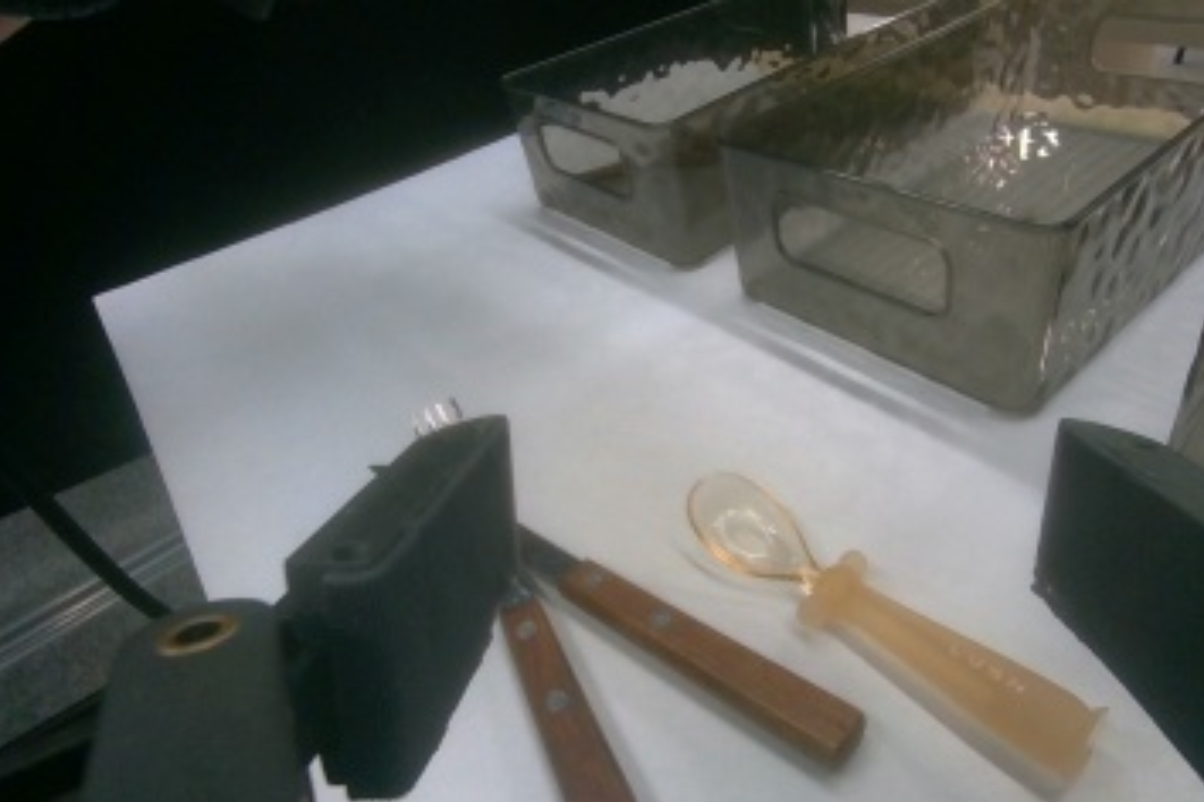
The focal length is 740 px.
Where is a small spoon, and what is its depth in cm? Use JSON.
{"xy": [1008, 708], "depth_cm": 17.6}
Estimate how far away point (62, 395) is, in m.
1.13
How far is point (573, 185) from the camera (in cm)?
41.7
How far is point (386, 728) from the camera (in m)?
0.07
